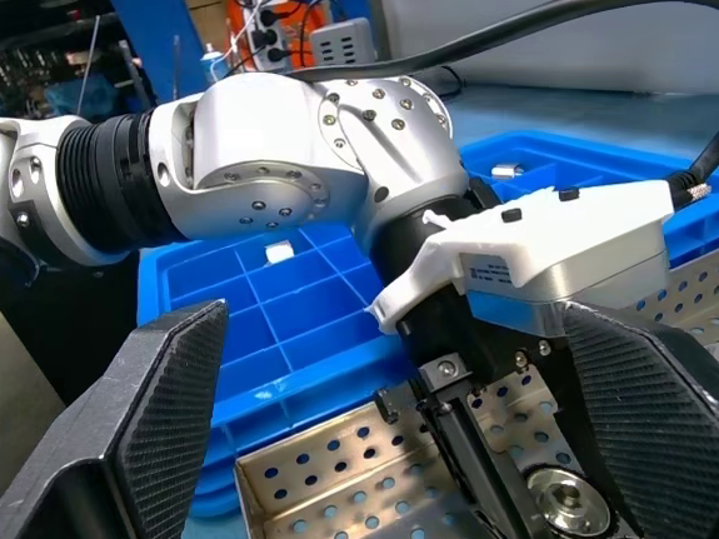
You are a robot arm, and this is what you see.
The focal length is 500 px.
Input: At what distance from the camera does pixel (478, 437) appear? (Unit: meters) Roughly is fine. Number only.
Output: 0.17
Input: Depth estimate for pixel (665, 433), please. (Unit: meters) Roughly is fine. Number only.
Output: 0.07
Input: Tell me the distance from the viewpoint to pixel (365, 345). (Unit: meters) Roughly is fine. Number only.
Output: 0.22
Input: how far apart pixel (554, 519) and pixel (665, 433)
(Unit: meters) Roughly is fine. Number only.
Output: 0.13
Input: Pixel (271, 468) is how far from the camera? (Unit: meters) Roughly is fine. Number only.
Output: 0.21
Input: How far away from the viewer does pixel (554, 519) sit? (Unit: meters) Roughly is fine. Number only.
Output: 0.18
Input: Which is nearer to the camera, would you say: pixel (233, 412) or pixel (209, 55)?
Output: pixel (233, 412)
